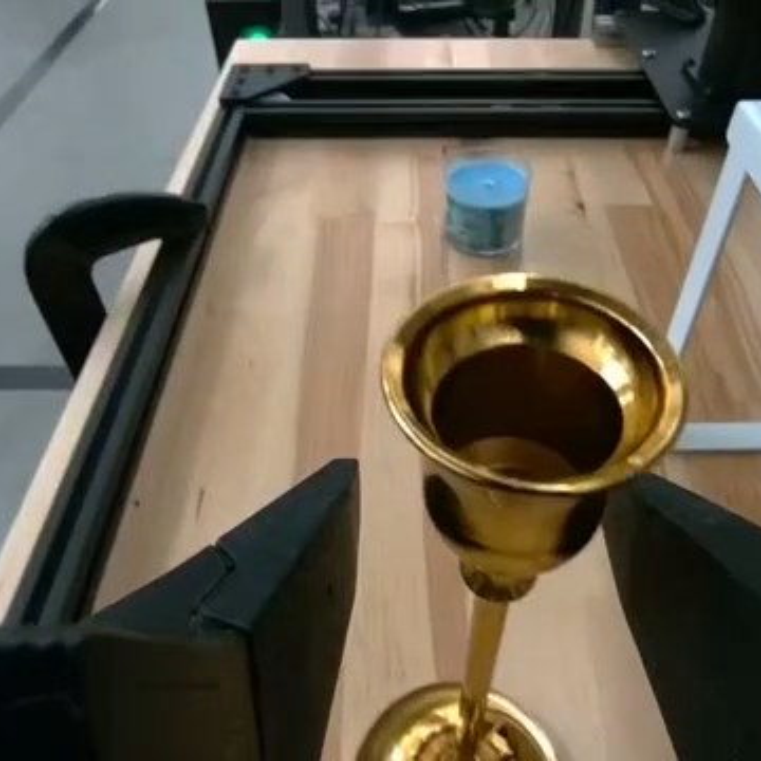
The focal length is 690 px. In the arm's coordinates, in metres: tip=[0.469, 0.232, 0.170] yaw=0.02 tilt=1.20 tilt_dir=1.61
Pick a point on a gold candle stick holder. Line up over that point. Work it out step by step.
Gold candle stick holder: pixel (533, 425)
Spot straight below the gripper: (491, 505)
Offset right in the image ≈ 0.005 m
Offset up in the image ≈ -0.002 m
Image right, in the arm's axes = (cos(yaw), sin(yaw)) = (cos(0.02), sin(0.02)) = (1.000, 0.020)
Image up, in the arm's axes = (-sin(yaw), cos(yaw)) = (-0.020, 1.000)
Move = offset right × image right + offset up × image up = 0.005 × (1.000, 0.020) + (-0.002) × (-0.020, 1.000) = (0.005, -0.002) m
Target = tip + move = (0.469, 0.232) + (0.005, -0.002) = (0.474, 0.230) m
Distance to move = √(0.005² + (-0.002)²) = 0.005 m
Already lined up (within 0.02 m)? 0.005 < 0.02, so yes
